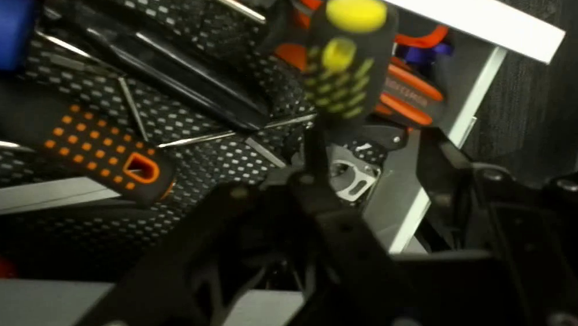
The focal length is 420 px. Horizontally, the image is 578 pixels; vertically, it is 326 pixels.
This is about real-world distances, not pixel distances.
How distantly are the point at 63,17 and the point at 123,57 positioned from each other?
0.101ft

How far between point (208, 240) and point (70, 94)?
0.180m

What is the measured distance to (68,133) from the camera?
23.1 cm

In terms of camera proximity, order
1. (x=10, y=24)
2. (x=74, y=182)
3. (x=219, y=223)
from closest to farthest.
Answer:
(x=219, y=223) < (x=10, y=24) < (x=74, y=182)

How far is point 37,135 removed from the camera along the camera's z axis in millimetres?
225

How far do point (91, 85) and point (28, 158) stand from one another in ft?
0.198

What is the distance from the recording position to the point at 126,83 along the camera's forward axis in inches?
9.60

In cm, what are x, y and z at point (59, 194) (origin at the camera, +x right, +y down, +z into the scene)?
(-14.1, 1.9, 27.0)

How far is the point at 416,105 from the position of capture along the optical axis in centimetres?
26.1

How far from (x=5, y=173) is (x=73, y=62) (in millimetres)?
85

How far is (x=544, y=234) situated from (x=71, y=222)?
28.4cm

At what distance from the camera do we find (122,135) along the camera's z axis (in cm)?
24.7

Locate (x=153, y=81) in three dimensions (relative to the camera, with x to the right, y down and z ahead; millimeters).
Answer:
(-71, -43, 226)

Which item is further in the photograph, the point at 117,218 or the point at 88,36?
the point at 117,218

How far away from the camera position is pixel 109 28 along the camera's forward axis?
0.681 ft

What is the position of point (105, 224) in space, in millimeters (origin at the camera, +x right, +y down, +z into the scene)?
(-124, 42, 299)

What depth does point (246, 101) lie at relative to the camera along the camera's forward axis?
24.3cm

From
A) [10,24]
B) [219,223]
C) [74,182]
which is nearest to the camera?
[219,223]

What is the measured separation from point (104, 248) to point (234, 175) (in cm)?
10.4

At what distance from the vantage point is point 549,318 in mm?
71

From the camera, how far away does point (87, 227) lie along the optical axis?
297 millimetres

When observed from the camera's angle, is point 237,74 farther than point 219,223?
Yes
